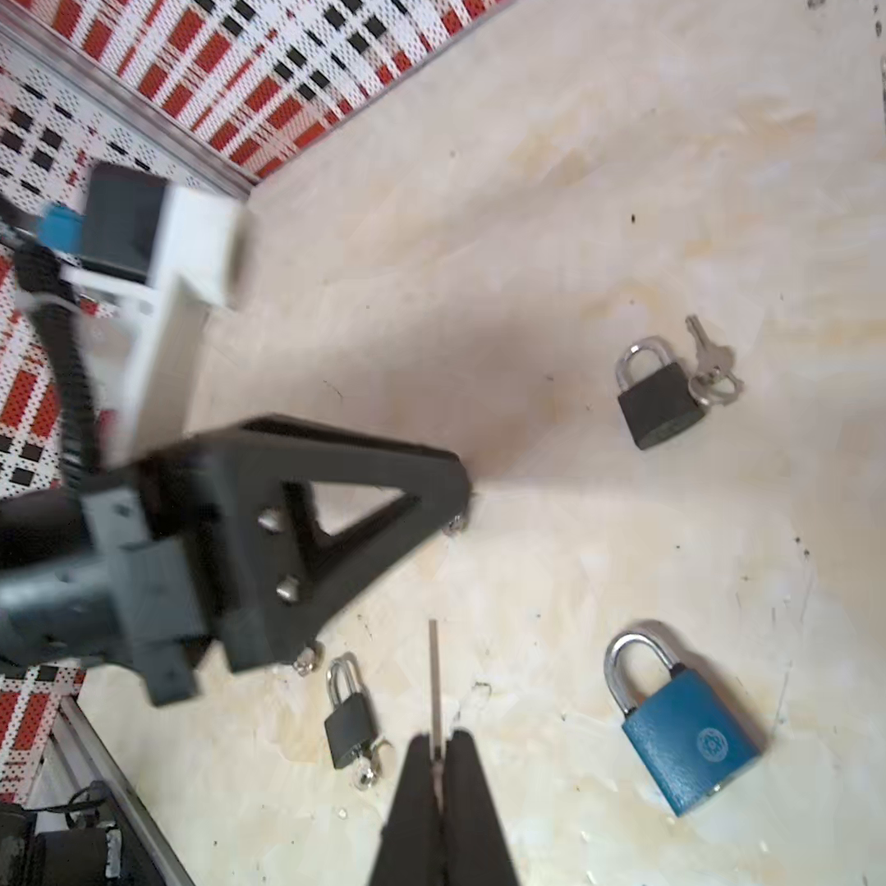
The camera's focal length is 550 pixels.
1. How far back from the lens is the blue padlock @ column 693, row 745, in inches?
About 7.9 in
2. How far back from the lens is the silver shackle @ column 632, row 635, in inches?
About 9.5 in
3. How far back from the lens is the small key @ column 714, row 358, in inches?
About 9.9 in
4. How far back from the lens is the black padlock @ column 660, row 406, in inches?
About 10.0 in
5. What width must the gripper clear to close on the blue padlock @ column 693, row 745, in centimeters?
About 3.6 cm
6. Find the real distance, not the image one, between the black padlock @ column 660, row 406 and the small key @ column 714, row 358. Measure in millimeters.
About 31 mm
